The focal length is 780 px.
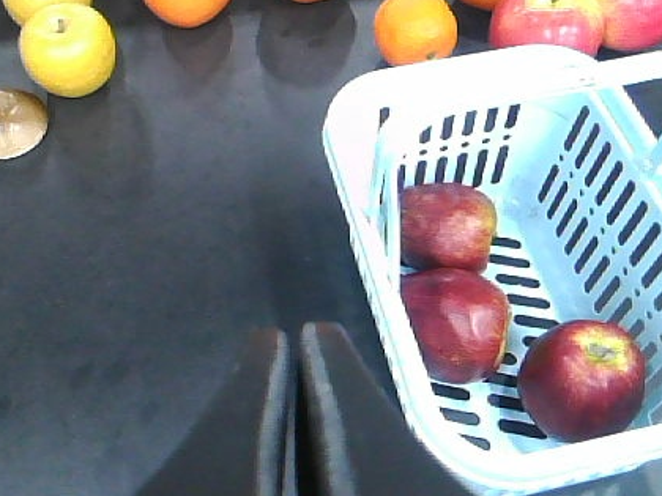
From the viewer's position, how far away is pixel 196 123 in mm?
681

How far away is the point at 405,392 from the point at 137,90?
16.55 inches

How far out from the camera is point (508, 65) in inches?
20.68

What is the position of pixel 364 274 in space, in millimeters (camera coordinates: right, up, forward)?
(20, -16, 458)

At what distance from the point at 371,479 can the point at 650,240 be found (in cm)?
52.3

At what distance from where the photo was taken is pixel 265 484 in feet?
0.252

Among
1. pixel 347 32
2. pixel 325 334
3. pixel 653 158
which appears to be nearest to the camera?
pixel 325 334

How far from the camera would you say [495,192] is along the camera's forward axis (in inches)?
24.86

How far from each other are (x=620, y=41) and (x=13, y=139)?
21.09 inches

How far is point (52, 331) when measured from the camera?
0.571 meters

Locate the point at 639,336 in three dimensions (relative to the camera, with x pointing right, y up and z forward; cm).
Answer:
(19.9, -5.6, 52.5)

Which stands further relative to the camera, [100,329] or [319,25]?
[319,25]

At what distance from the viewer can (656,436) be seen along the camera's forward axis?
1.292 feet

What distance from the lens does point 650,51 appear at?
735 mm

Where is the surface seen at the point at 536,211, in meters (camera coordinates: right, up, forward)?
(0.161, 0.029, 0.623)

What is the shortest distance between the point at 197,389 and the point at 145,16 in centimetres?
39.9

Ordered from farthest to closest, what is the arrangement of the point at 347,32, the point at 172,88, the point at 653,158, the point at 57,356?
the point at 347,32 > the point at 172,88 > the point at 57,356 > the point at 653,158

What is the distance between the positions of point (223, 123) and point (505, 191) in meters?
0.249

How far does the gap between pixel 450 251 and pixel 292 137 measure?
19.6cm

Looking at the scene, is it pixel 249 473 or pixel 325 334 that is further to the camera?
pixel 325 334

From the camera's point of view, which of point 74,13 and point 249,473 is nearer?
point 249,473

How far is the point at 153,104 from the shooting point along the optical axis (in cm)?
69.2

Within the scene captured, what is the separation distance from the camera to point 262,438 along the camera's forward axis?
0.278 ft
